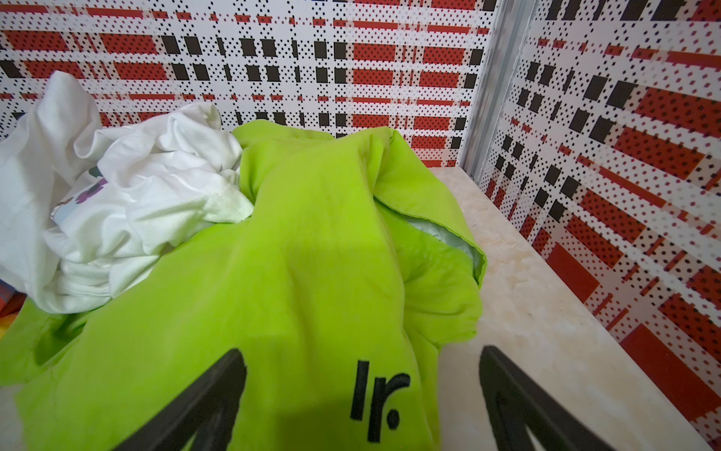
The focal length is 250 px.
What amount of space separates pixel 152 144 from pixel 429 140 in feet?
1.386

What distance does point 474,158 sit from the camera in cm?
48.6

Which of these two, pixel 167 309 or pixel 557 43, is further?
pixel 557 43

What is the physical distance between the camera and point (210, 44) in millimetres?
379

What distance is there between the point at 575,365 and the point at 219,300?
10.43 inches

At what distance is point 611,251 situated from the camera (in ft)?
0.897

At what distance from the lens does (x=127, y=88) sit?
1.306ft

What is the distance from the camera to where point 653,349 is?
23.9 cm

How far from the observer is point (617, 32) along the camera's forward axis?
0.259m

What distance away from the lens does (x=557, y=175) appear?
33.5cm

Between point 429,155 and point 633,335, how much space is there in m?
0.369

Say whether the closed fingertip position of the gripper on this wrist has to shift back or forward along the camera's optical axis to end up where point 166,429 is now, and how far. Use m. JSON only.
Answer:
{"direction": "back", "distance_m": 0.029}

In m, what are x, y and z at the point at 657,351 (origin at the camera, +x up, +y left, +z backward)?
(-0.116, -0.276, -0.236)

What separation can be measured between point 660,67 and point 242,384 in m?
0.385

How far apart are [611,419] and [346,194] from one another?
0.771 ft

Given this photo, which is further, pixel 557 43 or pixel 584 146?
pixel 557 43

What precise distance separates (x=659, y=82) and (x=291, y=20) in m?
0.433

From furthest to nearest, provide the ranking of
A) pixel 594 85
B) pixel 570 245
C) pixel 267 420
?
pixel 570 245 → pixel 594 85 → pixel 267 420

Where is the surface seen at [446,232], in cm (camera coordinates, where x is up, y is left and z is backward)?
(-1.1, -7.4, -22.6)

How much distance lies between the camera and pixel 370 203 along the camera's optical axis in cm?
14.9

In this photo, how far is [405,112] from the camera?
1.518 ft

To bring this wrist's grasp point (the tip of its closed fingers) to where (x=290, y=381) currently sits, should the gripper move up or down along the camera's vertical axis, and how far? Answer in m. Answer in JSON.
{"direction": "down", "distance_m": 0.017}

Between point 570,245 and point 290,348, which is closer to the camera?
point 290,348

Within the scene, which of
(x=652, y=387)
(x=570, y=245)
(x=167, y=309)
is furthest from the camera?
(x=570, y=245)

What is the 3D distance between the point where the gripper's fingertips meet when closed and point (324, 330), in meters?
0.037

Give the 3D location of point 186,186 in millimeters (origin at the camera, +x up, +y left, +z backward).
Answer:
(20, 116, -165)

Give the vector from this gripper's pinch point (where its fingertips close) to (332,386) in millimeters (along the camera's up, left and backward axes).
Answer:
(-23, 14, -25)
